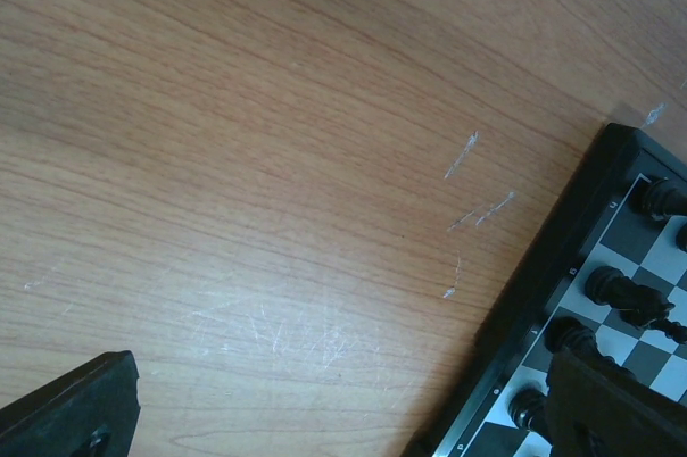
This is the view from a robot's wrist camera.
[request] What is the depth gap between the gripper fingertips and the black pawn at (663, 202), along the approach direction only? (in centimeters) Tell me briefly.
[reply] 9.4 cm forward.
[request] To center the gripper on the black pawn at (663, 202), go left or right? Tell me briefly.
[reply] Right, judging by the image.
[request] If the end effector should aim straight at the small square chessboard at (473, 449), what in-plane move is needed? (in centimeters) Tell me briefly.
[reply] Just 6.2 cm right and 11.3 cm down.
